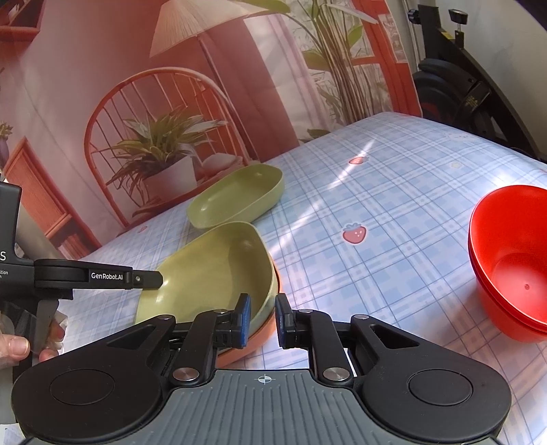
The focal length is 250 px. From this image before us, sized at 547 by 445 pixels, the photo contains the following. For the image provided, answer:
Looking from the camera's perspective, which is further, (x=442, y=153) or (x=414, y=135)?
(x=414, y=135)

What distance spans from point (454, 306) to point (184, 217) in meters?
0.448

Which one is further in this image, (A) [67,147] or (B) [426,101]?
(B) [426,101]

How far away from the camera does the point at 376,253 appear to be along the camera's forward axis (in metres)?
0.216

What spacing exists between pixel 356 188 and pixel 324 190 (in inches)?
1.75

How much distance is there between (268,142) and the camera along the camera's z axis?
0.622 meters

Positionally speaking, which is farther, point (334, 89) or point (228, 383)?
point (334, 89)

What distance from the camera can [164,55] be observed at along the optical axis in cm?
44.3

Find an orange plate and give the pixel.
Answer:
[253, 346]

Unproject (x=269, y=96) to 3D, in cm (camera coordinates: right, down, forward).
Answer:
(1.5, -34.3, 54.9)

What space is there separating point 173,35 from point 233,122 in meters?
0.271

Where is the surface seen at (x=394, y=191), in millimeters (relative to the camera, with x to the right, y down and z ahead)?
(155, -56, 268)

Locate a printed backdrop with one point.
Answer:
(171,103)

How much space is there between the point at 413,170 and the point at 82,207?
2.642 feet

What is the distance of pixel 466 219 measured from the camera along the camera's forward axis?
0.189m

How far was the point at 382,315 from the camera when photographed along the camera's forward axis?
170 millimetres

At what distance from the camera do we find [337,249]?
244 mm

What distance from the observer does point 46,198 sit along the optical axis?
0.572 metres

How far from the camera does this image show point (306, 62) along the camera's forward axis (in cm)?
50.4
